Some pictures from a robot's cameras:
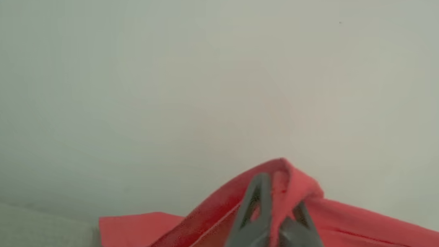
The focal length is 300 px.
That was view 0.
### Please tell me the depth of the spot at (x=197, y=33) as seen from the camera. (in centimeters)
About 31.2 cm

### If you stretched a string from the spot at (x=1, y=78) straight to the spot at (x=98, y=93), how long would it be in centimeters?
About 7.9 cm

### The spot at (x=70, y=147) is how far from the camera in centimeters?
About 33.0 cm

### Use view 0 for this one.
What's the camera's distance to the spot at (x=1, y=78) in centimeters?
About 29.2 cm

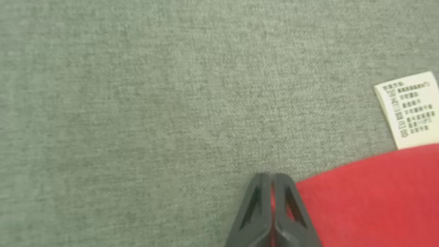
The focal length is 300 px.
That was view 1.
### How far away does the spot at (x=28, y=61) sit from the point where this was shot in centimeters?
About 10.1 cm

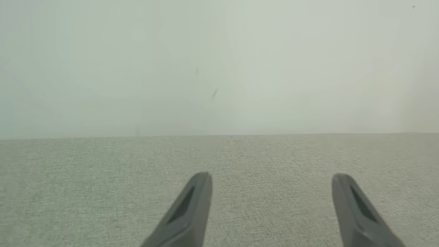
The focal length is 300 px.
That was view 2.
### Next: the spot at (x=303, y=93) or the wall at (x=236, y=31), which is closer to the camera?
The wall at (x=236, y=31)

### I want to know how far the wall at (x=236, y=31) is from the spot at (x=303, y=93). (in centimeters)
About 17.7 cm

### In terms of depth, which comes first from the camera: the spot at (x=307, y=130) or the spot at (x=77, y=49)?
The spot at (x=77, y=49)

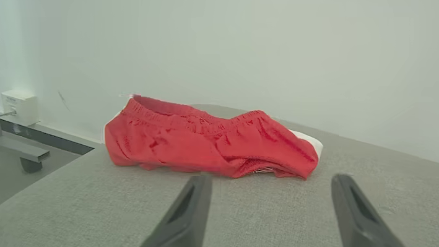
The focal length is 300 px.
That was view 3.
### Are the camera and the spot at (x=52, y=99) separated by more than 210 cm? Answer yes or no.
No

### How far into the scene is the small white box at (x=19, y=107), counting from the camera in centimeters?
About 97.8 cm

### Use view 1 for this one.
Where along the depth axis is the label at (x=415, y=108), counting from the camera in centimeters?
About 11.2 cm

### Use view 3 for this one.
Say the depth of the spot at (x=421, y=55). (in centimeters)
About 60.5 cm

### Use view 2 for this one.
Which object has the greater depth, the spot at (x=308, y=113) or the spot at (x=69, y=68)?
The spot at (x=308, y=113)

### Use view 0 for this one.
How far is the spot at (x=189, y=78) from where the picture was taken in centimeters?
About 32.7 cm

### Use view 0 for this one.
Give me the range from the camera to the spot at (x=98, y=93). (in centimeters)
About 31.5 cm

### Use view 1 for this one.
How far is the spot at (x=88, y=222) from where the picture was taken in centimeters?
About 8.6 cm

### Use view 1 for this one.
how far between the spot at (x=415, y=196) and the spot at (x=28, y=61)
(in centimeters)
About 13.6 cm

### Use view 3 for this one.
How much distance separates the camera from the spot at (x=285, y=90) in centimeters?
About 72.6 cm

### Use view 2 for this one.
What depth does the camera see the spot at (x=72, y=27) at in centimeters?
About 43.5 cm

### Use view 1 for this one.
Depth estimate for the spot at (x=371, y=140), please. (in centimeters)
About 10.5 cm

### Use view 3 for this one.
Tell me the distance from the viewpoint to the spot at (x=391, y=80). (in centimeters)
About 63.7 cm

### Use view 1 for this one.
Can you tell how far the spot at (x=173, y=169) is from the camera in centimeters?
About 9.3 cm

